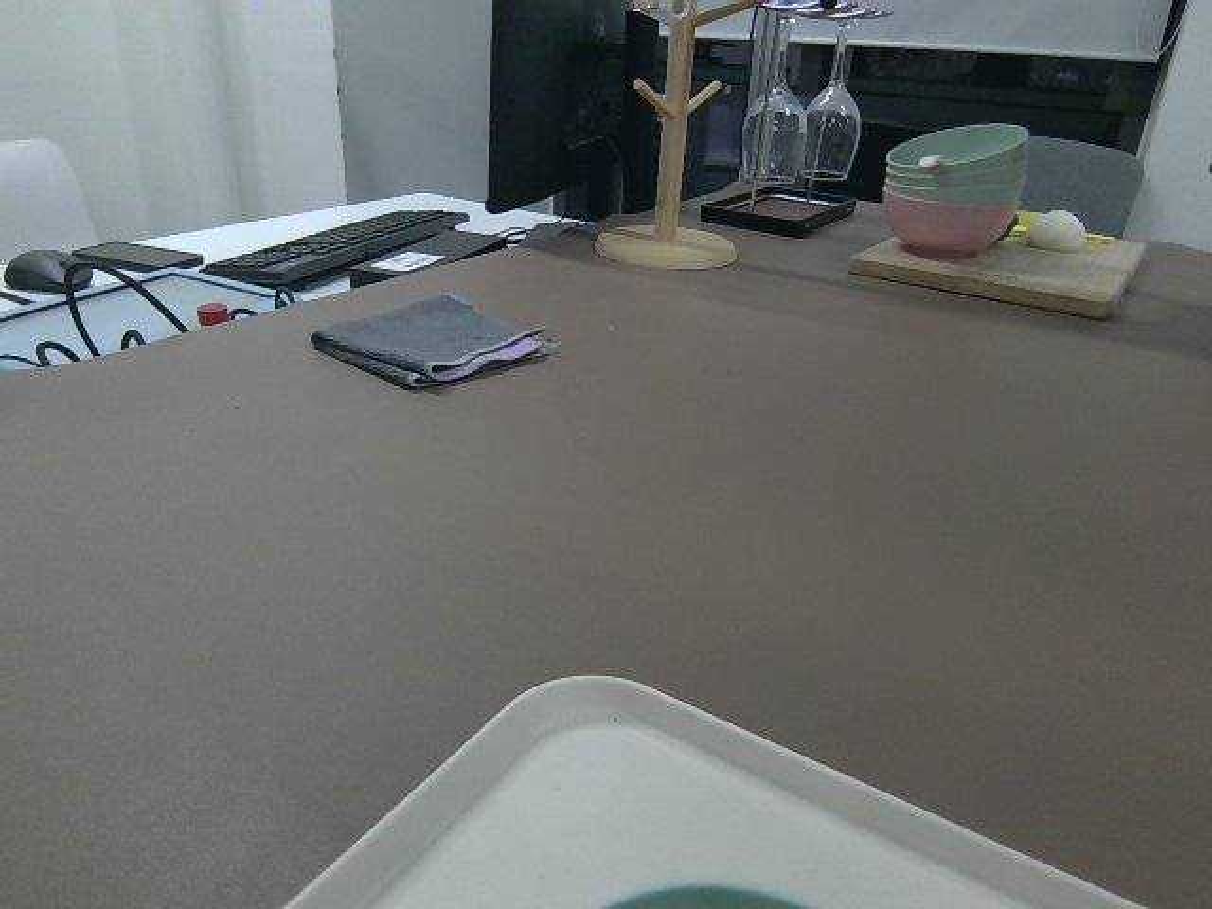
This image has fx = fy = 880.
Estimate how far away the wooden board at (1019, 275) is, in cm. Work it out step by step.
Actual span ≈ 26.0 cm
Edges: (852, 271), (1129, 279)
Apparent span = sqrt((1129 - 852)^2 + (279 - 271)^2) = 277 px
Depth = focal length * actual span / apparent span = 880 * 26.0 / 277 = 82.6 cm
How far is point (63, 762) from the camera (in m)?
0.270
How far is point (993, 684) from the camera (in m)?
0.324
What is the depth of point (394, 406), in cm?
53.0
